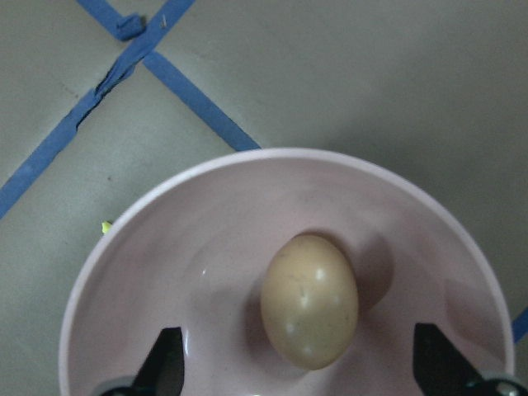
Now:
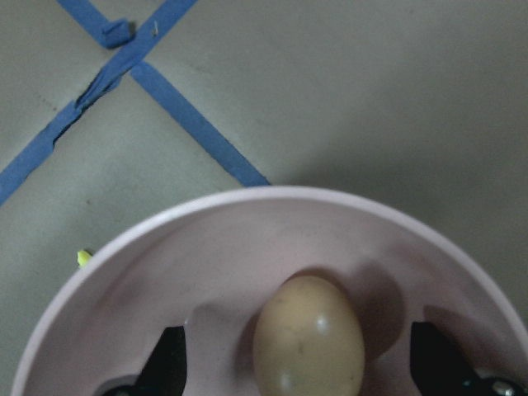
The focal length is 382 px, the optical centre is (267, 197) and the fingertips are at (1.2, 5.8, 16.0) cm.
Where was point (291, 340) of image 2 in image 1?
[294, 286]
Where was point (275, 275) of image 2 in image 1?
[277, 237]
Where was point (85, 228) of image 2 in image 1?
[107, 202]
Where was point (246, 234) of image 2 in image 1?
[251, 200]
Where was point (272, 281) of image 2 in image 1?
[275, 244]
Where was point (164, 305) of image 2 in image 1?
[180, 267]
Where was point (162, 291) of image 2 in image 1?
[179, 254]
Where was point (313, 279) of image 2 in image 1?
[312, 237]
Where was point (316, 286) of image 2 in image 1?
[315, 242]
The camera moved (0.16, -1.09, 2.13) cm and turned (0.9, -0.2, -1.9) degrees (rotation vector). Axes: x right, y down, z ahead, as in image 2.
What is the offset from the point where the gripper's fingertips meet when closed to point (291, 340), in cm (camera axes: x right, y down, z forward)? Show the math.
Match in image 1: (294, 286)
Lens distortion: small
Corrected for the turn = (294, 286) rotated by (-0.9, 0.2, 1.9) degrees = (292, 293)
Disparity in y = 293 - 340 = -47 px
Pixels from centre = 293 - 197 = 96 px
Depth = (focal length · move down - pixels from centre · move ahead) / disparity = (382 · (-1.09) - 96 · 2.13) / (-47) = (-416.38 - 204.48) / (-47) = -620.86 / (-47) = 13.2 cm
Right of the camera = (x - centre x) · depth / focal length = (291 - 267) · 13.2 / 382 = 0.8 cm
Down from the camera = (y - centre y) · depth / focal length = (340 - 197) · 13.2 / 382 = 4.9 cm
From the fingertips = (right, down, depth) - fingertips = (0.8, 4.9, 13.2) - (1.2, 5.8, 16.0) = (-0.4, -0.9, -2.8) cm
Between the fingers? maybe
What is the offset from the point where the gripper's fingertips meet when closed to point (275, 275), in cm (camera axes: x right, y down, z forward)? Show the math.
Match in image 1: (277, 237)
Lens distortion: small
Corrected for the turn = (277, 237) rotated by (-0.9, 0.2, 1.9) degrees = (277, 243)
Disparity in y = 243 - 275 = -32 px
Pixels from centre = 243 - 197 = 46 px
Depth = (focal length · move down - pixels from centre · move ahead) / disparity = (382 · (-1.09) - 46 · 2.13) / (-32) = (-416.38 - 97.98) / (-32) = -514.36 / (-32) = 16.1 cm
Right of the camera = (x - centre x) · depth / focal length = (275 - 267) · 16.1 / 382 = 0.3 cm
Down from the camera = (y - centre y) · depth / focal length = (275 - 197) · 16.1 / 382 = 3.3 cm
From the fingertips = (right, down, depth) - fingertips = (0.3, 3.3, 16.1) - (1.2, 5.8, 16.0) = (-0.9, -2.5, 0.1) cm
Between the fingers? no
